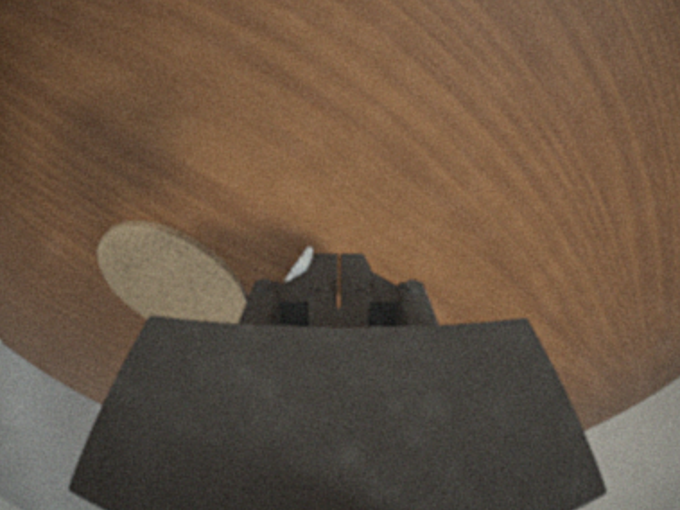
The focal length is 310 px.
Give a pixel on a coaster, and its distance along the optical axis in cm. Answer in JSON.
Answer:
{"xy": [169, 273], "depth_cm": 14.6}

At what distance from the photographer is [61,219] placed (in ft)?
0.417

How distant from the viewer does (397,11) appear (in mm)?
68

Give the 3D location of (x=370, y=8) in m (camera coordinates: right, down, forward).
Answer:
(0.009, -0.070, 0.068)

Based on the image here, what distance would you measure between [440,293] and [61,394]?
86.5 cm

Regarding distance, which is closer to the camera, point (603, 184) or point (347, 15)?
point (347, 15)

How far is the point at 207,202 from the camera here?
4.67 inches

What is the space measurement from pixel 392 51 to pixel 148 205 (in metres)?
0.118

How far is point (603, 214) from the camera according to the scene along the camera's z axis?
0.114 meters

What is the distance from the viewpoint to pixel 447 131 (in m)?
0.095

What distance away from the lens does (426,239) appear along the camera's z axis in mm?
129

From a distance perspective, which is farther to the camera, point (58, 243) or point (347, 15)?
point (58, 243)

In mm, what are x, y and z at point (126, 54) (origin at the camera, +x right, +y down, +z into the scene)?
(-75, -68, 73)

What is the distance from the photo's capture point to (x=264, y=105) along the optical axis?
0.090 metres

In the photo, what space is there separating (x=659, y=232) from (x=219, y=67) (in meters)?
0.248

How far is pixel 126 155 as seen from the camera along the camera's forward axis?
10.2cm

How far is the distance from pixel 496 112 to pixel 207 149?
4.09 inches

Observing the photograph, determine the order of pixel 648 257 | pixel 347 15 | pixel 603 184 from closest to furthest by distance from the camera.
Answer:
pixel 347 15 < pixel 603 184 < pixel 648 257
